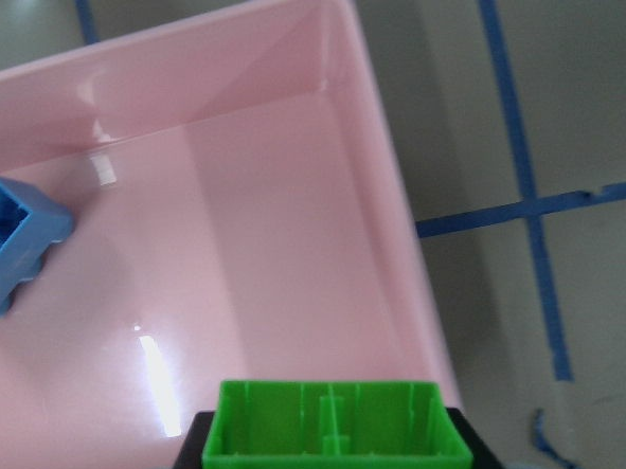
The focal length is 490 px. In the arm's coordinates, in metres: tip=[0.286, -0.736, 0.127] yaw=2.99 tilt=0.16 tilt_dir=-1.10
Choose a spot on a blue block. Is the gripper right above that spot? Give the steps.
Blue block: pixel (1, 233)
Spot straight below the gripper: (326, 434)
Offset right in the image ≈ -0.176 m
Offset up in the image ≈ 0.077 m
Image right, in the arm's axes = (cos(yaw), sin(yaw)) = (cos(2.99), sin(2.99)) = (-0.989, 0.151)
Image up, in the arm's axes = (-sin(yaw), cos(yaw)) = (-0.151, -0.989)
Move = offset right * image right + offset up * image up = -0.176 * (-0.989, 0.151) + 0.077 * (-0.151, -0.989) = (0.162, -0.103) m
Goal = tip + move = (0.286, -0.736) + (0.162, -0.103) = (0.448, -0.839) m
Length of the move = sqrt(0.162^2 + (-0.103)^2) = 0.192 m
Lined up (within 0.02 m)? 0.192 >= 0.02, so no
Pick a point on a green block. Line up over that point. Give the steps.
Green block: pixel (370, 444)
Spot straight below the gripper: (326, 434)
Offset right in the image ≈ 0.013 m
Offset up in the image ≈ 0.001 m
Image right, in the arm's axes = (cos(yaw), sin(yaw)) = (cos(2.99), sin(2.99)) = (-0.989, 0.151)
Image up, in the arm's axes = (-sin(yaw), cos(yaw)) = (-0.151, -0.989)
Move = offset right * image right + offset up * image up = 0.013 * (-0.989, 0.151) + 0.001 * (-0.151, -0.989) = (-0.013, 0.001) m
Goal = tip + move = (0.286, -0.736) + (-0.013, 0.001) = (0.273, -0.735) m
Length of the move = sqrt((-0.013)^2 + 0.001^2) = 0.013 m
Lined up already (within 0.02 m)? 0.013 < 0.02, so yes
